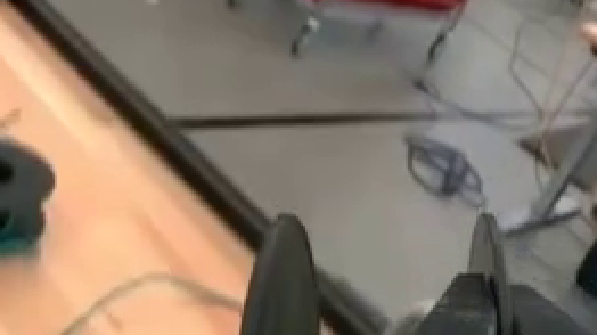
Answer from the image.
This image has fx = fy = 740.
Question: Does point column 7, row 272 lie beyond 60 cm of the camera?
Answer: no

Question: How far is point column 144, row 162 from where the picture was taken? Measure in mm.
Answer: The camera is 588 mm from point column 144, row 162.

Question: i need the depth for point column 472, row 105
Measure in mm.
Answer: Estimated at 3587 mm.

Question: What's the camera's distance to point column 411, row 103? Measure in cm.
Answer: About 325 cm.

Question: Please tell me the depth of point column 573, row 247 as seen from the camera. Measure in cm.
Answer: I'd estimate 266 cm.

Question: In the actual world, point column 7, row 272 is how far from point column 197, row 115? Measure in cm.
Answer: My estimate is 195 cm.

